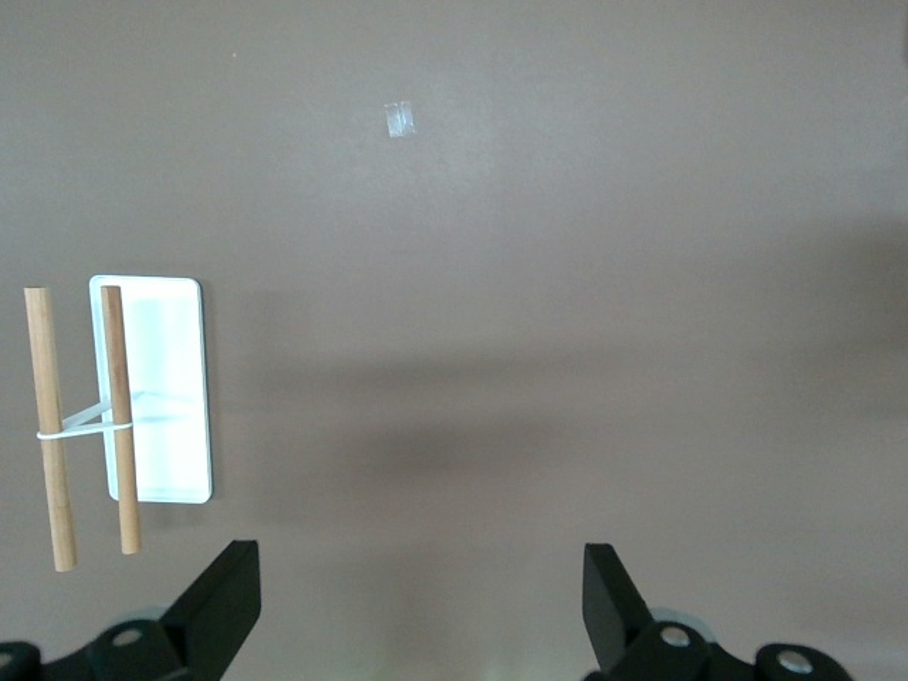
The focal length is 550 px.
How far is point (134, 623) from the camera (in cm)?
10.6
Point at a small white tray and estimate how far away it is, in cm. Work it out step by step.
Position in the image: (162, 305)
Edge pixels: (144, 277), (156, 501)
Apparent size = sqrt((156 - 144)^2 + (501 - 277)^2) = 224 px
Actual size: about 24.0 cm
Depth = focal length * actual size / apparent size = 550 * 24.0 / 224 = 58.9 cm
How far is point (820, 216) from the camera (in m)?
0.551
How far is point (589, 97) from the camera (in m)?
0.526
